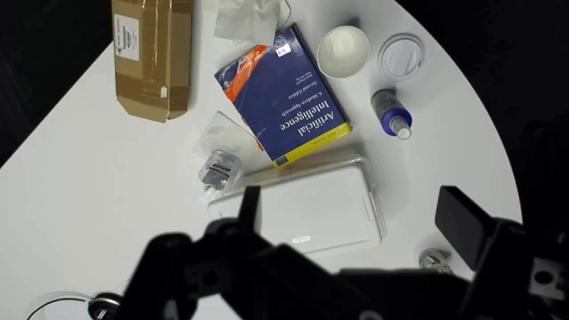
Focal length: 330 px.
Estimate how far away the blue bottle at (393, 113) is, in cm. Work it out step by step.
Actual size ≈ 4.6 cm
Endpoints: (380, 122), (404, 107)
Apparent size = √((404 − 380)² + (122 − 107)²) = 28 px
Distance from the camera = focal length × actual size ÷ apparent size = 330 × 4.6 ÷ 28 = 54.2 cm
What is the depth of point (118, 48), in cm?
63.0
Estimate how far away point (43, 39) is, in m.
1.449
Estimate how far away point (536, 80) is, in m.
1.332
